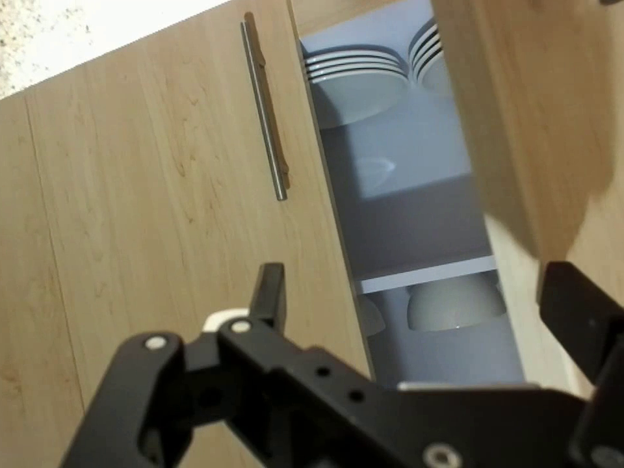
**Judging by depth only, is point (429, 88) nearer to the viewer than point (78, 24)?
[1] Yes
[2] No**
1

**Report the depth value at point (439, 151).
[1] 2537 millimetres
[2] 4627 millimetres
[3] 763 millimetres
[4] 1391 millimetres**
3

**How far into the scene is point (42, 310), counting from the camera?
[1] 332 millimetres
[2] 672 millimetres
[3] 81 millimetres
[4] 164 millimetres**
2

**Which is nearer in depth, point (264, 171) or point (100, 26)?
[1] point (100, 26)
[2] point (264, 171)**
2

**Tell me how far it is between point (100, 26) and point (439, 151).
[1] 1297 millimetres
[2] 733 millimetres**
2

